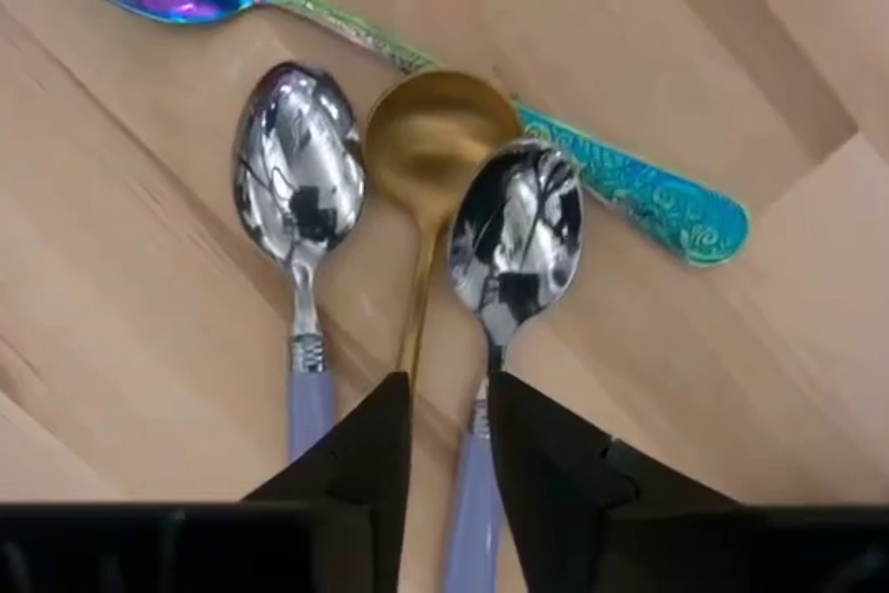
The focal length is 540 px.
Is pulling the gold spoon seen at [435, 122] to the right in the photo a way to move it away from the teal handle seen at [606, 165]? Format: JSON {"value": "no"}
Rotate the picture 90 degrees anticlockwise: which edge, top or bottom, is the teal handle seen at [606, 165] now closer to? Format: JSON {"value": "top"}
